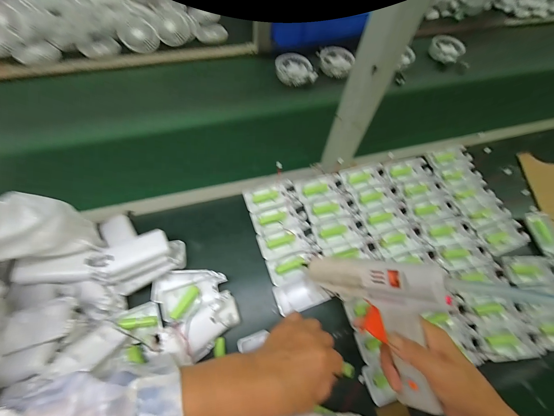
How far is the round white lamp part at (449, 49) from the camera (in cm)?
65.9
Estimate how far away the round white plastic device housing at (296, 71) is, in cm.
62.1
